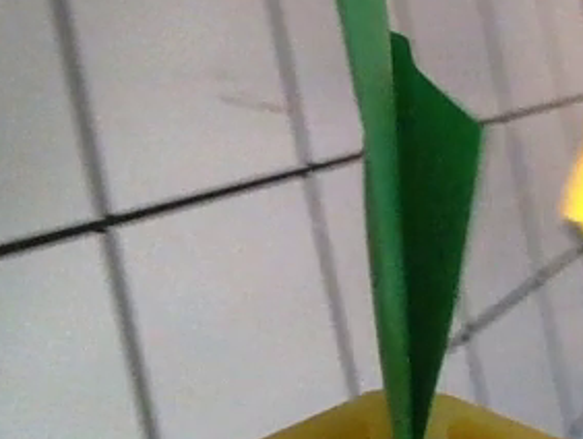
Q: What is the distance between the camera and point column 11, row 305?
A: 22.9 centimetres.
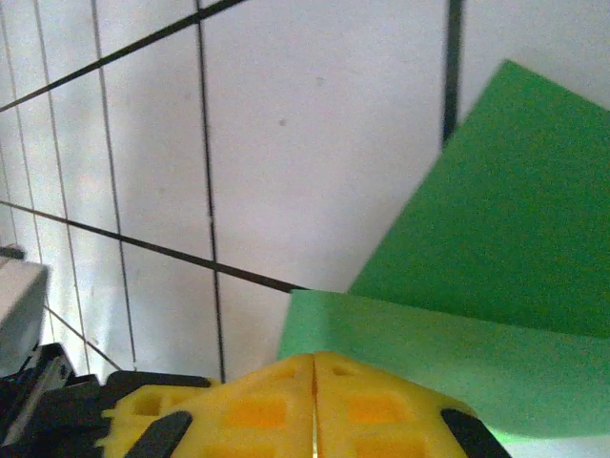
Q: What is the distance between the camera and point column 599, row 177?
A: 7.0 centimetres.
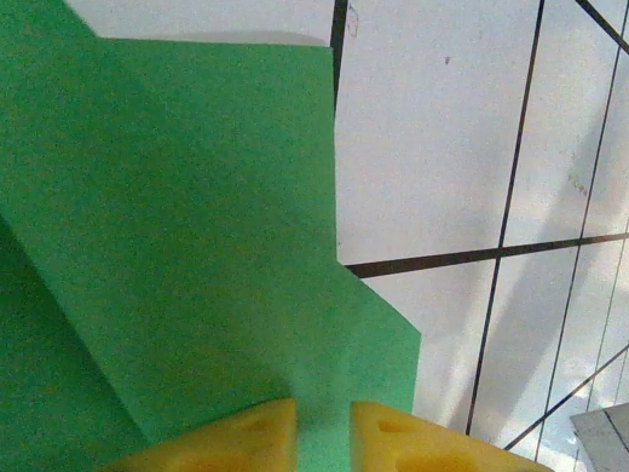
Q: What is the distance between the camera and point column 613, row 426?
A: 12.4 centimetres.
